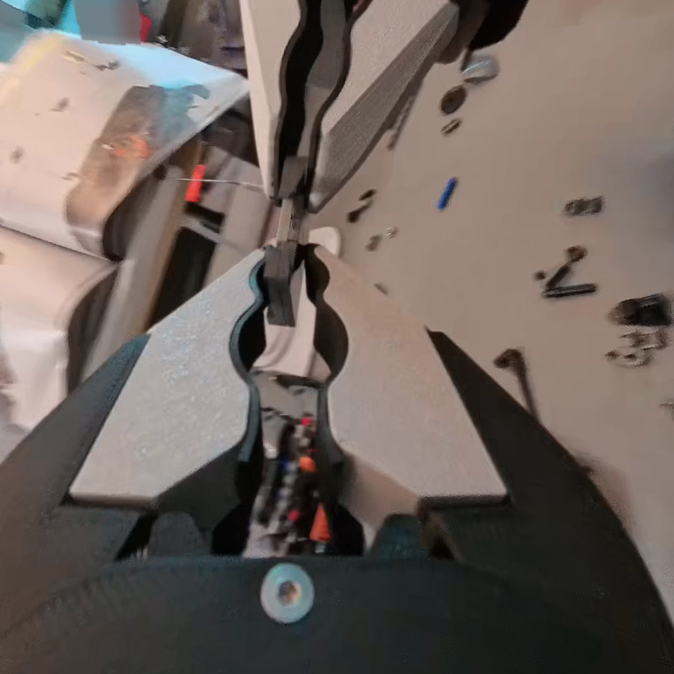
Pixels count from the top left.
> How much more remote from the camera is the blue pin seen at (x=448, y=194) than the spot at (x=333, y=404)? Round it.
24 cm
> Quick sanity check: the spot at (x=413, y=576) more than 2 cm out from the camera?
Yes
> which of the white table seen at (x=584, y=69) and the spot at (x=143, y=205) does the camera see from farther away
The spot at (x=143, y=205)
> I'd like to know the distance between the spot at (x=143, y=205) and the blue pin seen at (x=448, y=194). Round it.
24 cm
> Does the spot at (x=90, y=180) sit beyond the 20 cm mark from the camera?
Yes
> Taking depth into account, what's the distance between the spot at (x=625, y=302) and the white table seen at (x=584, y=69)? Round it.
15 cm
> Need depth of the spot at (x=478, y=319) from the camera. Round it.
28 cm
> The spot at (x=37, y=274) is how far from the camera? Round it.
31 cm
